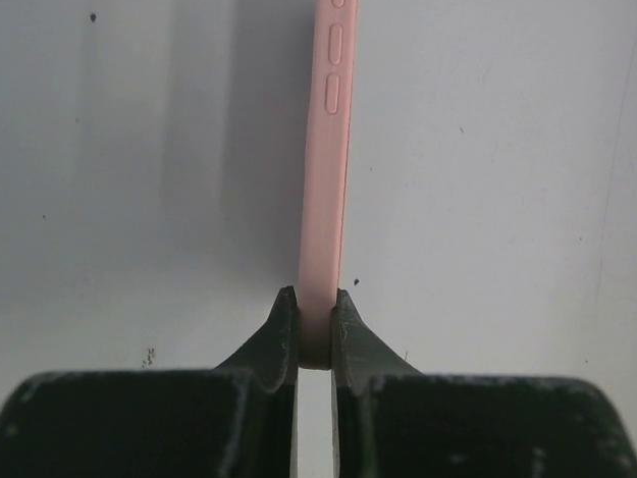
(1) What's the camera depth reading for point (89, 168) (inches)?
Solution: 5.6 inches
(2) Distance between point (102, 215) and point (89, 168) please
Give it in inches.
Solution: 0.7 inches
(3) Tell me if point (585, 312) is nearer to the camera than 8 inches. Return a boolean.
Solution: false
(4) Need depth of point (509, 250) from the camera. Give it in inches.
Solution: 10.3 inches
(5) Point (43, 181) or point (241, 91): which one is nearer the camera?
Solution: point (43, 181)
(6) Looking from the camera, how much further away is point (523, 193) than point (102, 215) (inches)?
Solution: 4.6 inches
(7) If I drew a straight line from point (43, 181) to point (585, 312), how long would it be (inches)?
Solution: 14.5 inches
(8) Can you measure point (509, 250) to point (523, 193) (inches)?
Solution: 1.6 inches
